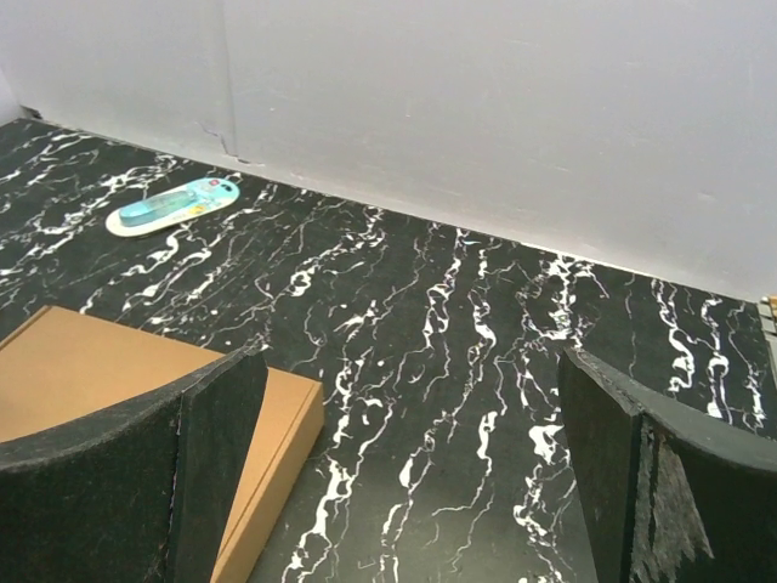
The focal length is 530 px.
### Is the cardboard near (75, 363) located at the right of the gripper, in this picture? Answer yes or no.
no

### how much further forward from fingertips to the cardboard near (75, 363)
roughly 5.9 in

